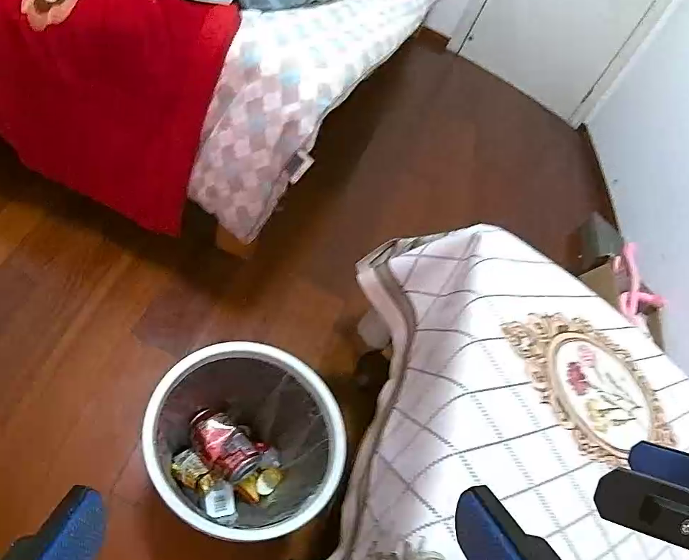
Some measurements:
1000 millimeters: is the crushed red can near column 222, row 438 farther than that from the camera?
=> no
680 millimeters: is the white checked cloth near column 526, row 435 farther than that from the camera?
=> no
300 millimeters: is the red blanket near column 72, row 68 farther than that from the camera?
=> yes
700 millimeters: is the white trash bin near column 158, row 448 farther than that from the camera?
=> no
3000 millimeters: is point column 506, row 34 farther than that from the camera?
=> no
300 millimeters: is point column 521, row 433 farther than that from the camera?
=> yes
